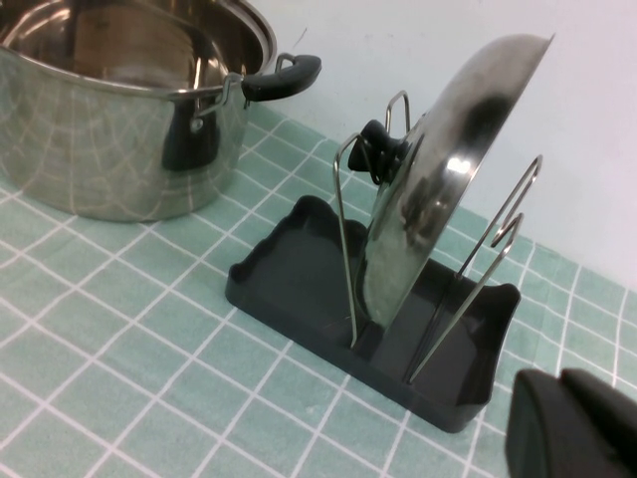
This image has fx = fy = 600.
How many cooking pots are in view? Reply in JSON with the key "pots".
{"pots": 1}
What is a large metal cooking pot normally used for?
It is normally used for cooking food such as soups, stews or pasta.
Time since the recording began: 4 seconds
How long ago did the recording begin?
The recording began 4 seconds ago.
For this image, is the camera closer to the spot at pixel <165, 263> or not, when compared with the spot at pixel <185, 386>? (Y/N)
N
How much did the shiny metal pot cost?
The photo can't show what the pot cost.
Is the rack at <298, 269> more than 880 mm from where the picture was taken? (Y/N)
N
